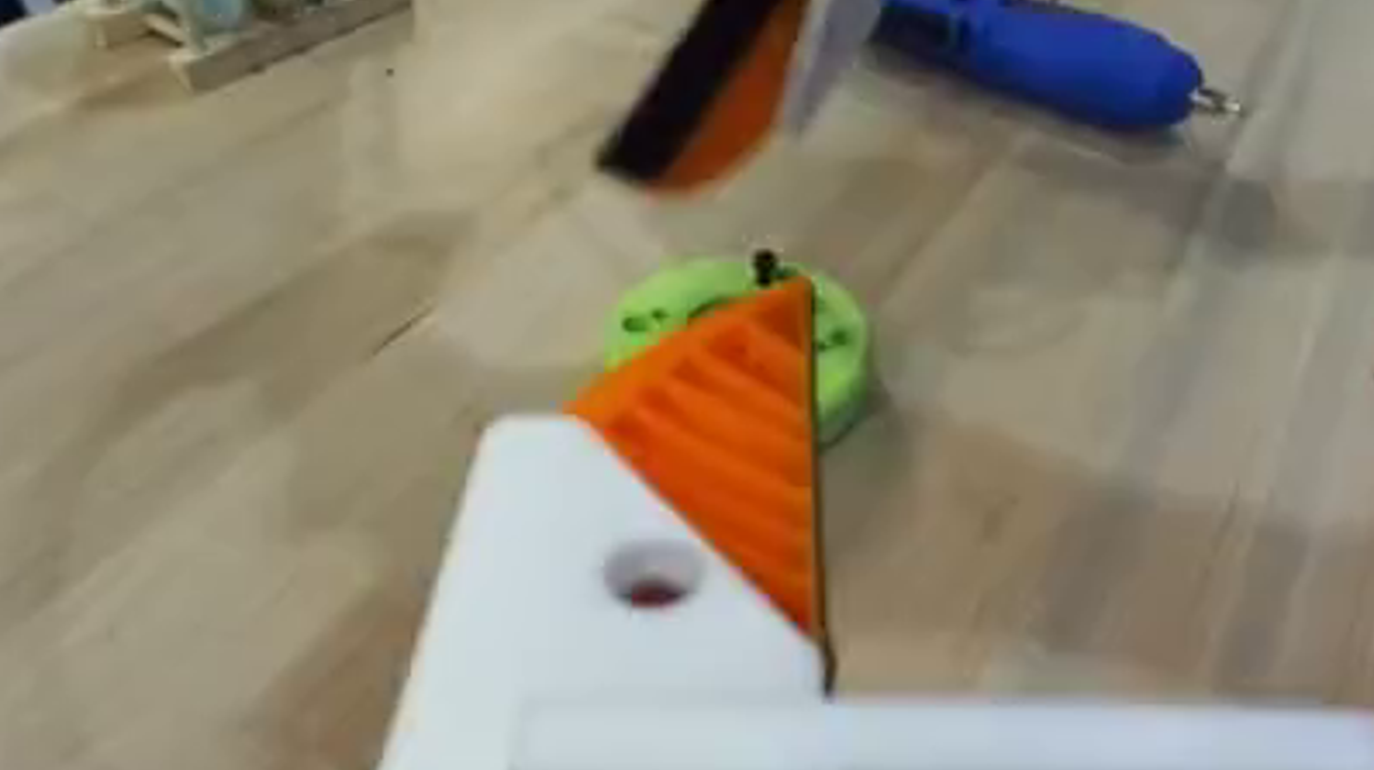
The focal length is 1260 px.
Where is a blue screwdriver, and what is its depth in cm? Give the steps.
Pixel: (1051, 50)
Edge pixels: (1022, 102), (1053, 0)
Span in the image = sqrt((1053 - 1022)^2 + (102 - 0)^2) = 107 px
True span ≈ 4.9 cm
Distance from the camera = focal length * true span / span in the image = 1260 * 4.9 / 107 = 57.7 cm
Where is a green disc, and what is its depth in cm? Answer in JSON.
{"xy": [844, 364], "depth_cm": 40.4}
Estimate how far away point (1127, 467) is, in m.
0.403
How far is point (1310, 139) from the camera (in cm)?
58.1
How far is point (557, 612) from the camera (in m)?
0.107
